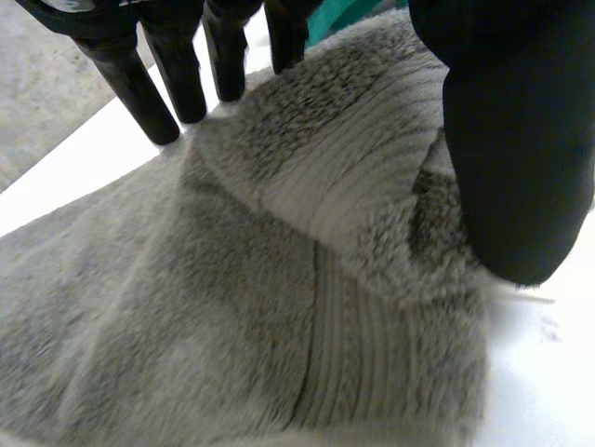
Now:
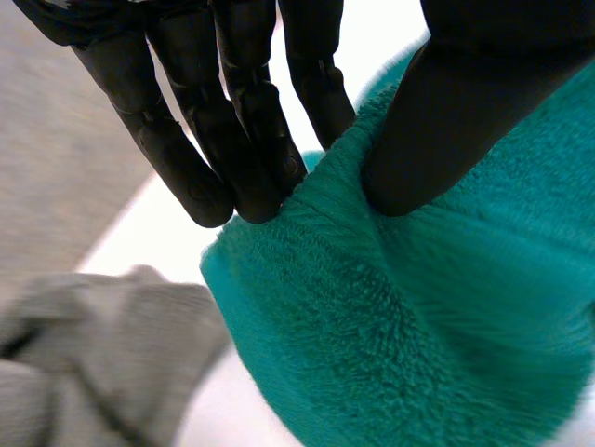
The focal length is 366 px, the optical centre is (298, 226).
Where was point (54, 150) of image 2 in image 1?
out of view
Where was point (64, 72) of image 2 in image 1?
out of view
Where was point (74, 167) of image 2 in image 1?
out of view
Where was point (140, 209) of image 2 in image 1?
out of view
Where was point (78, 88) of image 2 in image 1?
out of view
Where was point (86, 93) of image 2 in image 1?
out of view
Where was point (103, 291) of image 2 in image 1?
out of view
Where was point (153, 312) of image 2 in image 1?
out of view
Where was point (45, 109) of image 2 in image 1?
out of view
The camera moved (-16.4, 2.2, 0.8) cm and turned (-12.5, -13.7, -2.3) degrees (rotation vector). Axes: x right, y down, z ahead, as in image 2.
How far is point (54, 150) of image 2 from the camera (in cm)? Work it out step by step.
Match in image 1: out of view, so can't triangulate
Estimated depth ~ 47.2 cm
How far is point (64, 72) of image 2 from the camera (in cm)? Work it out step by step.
Match in image 1: out of view, so can't triangulate
Estimated depth ~ 45.4 cm
